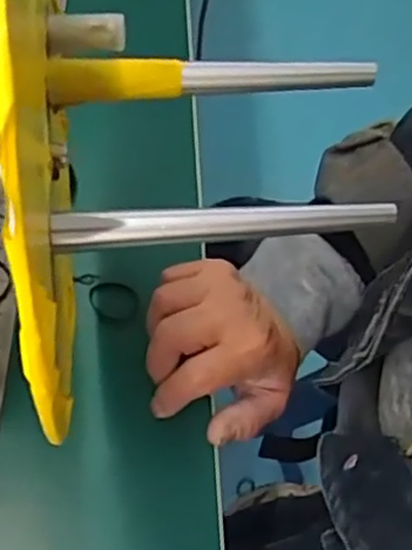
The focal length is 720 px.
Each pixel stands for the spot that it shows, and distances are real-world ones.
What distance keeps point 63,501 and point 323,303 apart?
185 millimetres

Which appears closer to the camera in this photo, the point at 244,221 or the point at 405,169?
the point at 244,221

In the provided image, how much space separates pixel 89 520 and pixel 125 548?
0.081ft

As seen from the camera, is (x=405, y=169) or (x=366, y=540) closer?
(x=366, y=540)

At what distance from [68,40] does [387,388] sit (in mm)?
191

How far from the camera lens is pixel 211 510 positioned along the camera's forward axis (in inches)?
14.97

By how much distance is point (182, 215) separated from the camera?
247 millimetres

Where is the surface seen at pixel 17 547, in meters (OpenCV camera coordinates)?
(-0.099, 0.143, 0.355)

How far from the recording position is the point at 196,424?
1.257ft

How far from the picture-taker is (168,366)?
36.8cm

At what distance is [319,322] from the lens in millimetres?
420

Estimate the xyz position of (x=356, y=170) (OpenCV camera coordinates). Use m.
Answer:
(0.085, -0.057, 0.431)

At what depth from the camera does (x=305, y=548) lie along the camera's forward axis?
1.806ft

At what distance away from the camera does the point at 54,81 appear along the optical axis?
26.1 centimetres

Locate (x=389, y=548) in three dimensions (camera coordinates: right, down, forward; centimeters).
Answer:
(6.0, 8.9, 23.0)

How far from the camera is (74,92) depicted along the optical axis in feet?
0.861

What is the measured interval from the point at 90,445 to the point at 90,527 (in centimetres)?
4.4

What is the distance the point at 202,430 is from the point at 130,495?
0.052 metres

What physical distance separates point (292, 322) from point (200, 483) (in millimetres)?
106

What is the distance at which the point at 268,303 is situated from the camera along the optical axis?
0.406m
